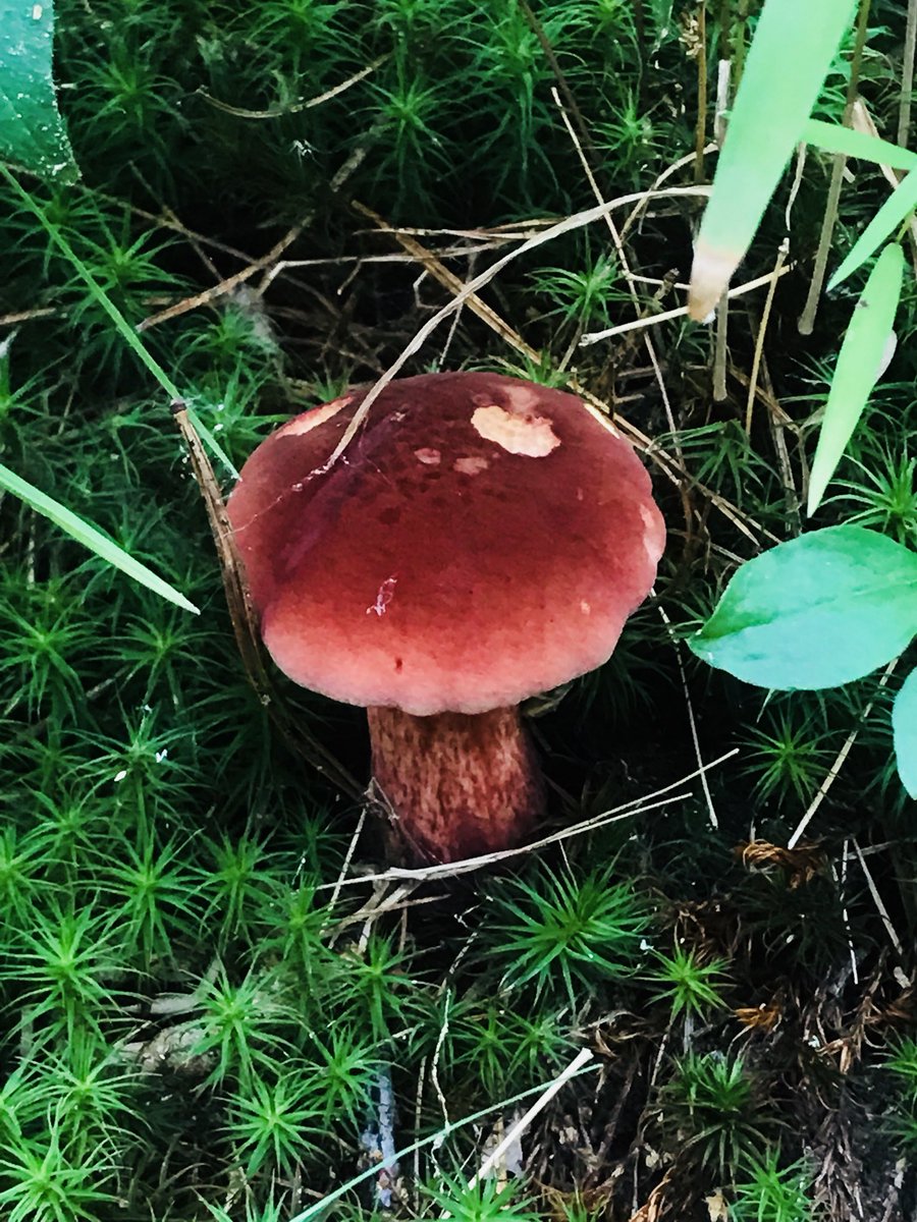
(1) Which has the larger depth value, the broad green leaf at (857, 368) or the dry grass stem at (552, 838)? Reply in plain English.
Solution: Of the broad green leaf at (857, 368) and the dry grass stem at (552, 838), the one sitting further away is the dry grass stem.
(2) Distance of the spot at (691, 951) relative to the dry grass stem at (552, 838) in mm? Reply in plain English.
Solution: Measured in 3D, the distance from the dry grass stem at (552, 838) to the spot at (691, 951) is 32 mm.
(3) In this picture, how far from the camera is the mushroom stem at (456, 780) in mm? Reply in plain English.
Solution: Along the camera's viewing axis, the mushroom stem at (456, 780) is 296 mm out.
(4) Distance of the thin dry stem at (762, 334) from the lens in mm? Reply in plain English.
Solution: From the lens, the thin dry stem at (762, 334) is about 304 mm away.
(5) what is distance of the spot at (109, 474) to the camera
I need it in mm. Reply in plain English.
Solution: Along the camera's viewing axis, the spot at (109, 474) is 316 mm out.
